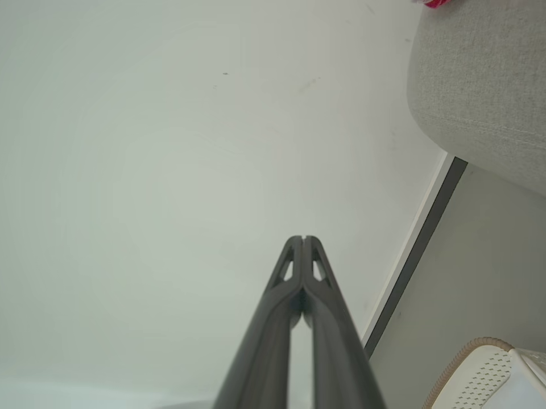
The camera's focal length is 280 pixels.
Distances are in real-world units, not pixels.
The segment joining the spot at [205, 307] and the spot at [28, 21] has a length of 72.7 centimetres.
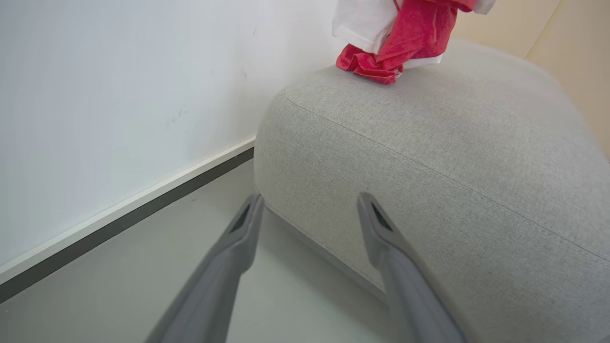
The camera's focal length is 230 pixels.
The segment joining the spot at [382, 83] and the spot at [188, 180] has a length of 49.9 centimetres.
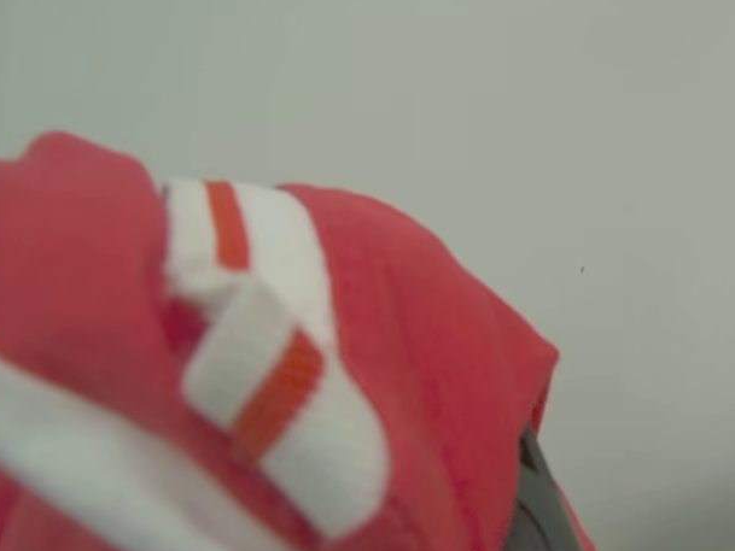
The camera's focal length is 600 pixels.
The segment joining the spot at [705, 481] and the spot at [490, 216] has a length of 39.5 centimetres.
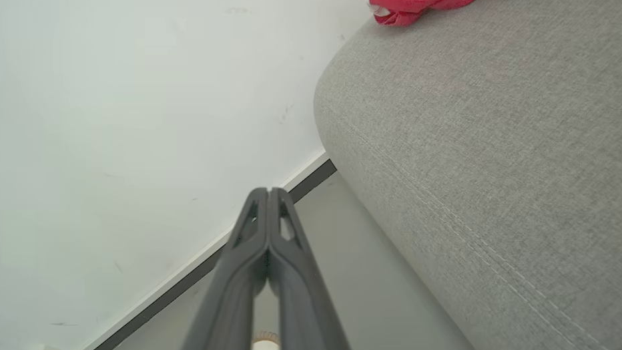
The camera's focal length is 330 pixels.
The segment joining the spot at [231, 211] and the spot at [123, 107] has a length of 34.6 centimetres.
